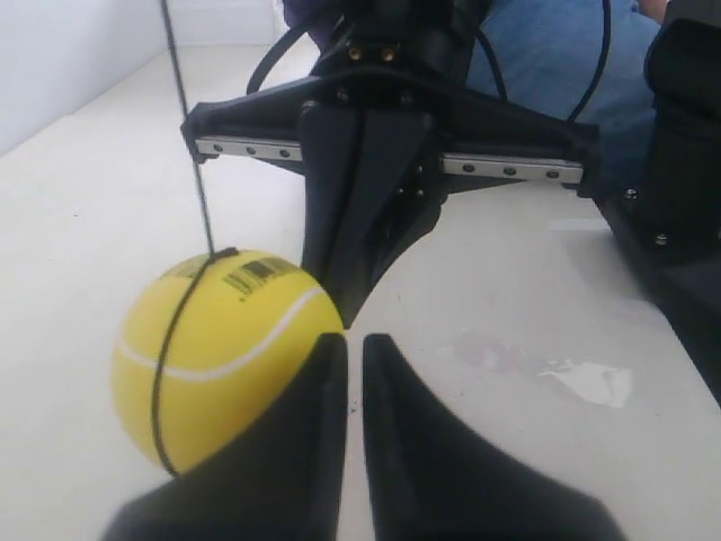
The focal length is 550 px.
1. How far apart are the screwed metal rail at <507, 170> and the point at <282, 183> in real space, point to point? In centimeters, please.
Approximately 44.5 cm
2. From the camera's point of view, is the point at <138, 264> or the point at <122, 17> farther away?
The point at <122, 17>
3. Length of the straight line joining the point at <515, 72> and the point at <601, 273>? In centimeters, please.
Approximately 20.1 cm
